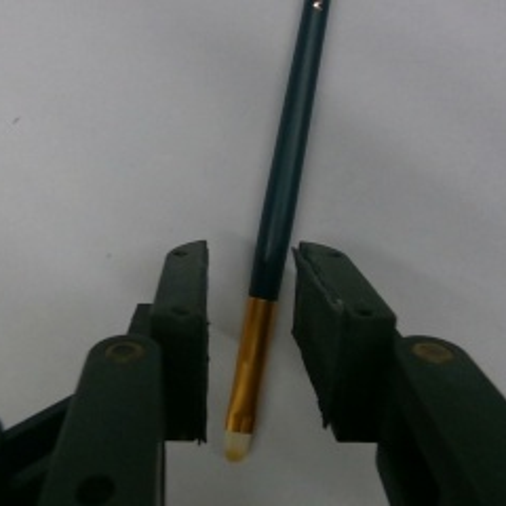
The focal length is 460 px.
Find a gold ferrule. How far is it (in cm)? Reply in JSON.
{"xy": [260, 319], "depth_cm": 11.8}
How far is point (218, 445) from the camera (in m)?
0.125
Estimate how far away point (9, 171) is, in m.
0.120
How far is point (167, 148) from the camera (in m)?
0.119
